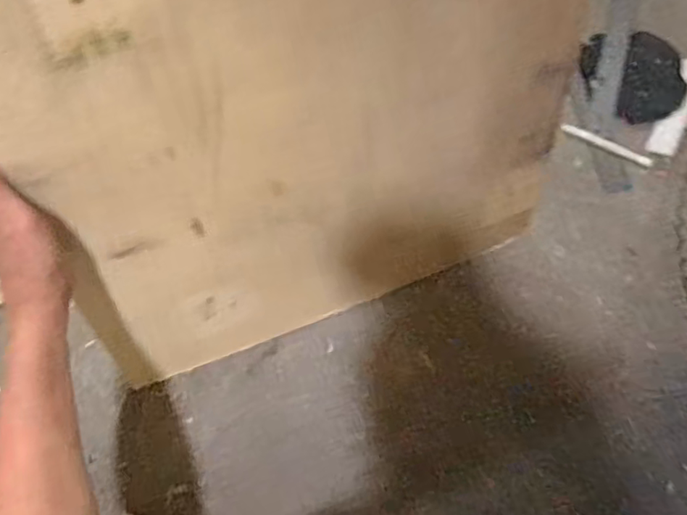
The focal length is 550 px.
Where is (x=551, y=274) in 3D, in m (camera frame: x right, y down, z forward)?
(0.243, 0.014, 0.722)

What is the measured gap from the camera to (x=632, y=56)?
81.1 cm

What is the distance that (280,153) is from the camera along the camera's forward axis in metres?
0.460

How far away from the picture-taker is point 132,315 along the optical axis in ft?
1.729

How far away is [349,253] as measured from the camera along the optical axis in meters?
0.615

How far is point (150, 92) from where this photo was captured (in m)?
0.367

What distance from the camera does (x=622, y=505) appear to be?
2.145ft

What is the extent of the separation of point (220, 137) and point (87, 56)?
4.74 inches

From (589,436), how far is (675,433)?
8.6 centimetres

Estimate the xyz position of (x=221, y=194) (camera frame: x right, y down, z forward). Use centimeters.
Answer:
(-10.7, -5.6, 46.5)

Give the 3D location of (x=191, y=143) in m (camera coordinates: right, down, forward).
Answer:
(-0.119, -0.089, 0.410)

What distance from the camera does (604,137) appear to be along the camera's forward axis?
77.6cm

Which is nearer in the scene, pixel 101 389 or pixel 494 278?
pixel 101 389

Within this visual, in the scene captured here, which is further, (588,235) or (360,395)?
(588,235)

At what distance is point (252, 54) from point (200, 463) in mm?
440

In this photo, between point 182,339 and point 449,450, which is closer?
point 182,339

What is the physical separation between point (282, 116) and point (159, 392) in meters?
0.361

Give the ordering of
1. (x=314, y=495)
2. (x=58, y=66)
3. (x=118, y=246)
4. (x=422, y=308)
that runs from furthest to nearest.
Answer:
(x=422, y=308)
(x=314, y=495)
(x=118, y=246)
(x=58, y=66)

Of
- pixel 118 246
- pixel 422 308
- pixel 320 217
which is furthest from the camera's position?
pixel 422 308

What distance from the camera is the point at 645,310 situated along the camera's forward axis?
720 millimetres

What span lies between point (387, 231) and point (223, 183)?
8.85 inches

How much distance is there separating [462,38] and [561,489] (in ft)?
1.573

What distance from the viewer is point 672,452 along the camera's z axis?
669 mm
